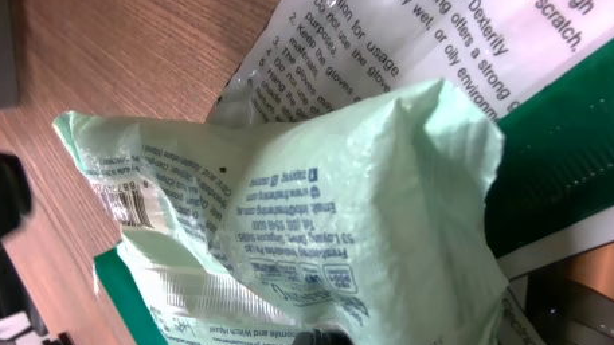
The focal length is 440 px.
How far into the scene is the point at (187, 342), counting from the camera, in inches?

~4.5 in

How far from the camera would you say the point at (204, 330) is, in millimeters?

~106 mm

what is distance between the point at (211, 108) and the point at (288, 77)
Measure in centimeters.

~4.1 cm

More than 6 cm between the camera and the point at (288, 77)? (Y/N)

Y

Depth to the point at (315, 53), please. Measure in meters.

~0.106 m

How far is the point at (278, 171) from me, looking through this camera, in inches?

~2.9 in

